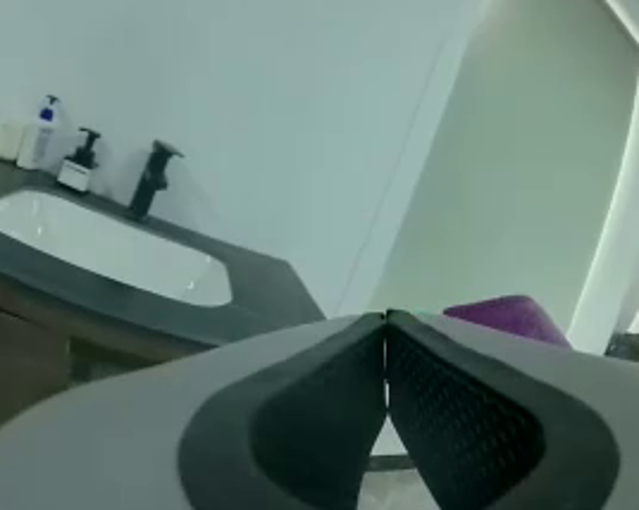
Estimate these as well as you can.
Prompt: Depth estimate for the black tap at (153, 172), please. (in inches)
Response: 31 in

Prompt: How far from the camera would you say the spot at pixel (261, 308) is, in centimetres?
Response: 70 cm

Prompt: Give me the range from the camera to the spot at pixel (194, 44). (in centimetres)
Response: 79 cm

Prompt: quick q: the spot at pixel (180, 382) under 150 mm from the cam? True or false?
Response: true

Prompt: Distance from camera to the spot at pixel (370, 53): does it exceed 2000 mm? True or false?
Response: false

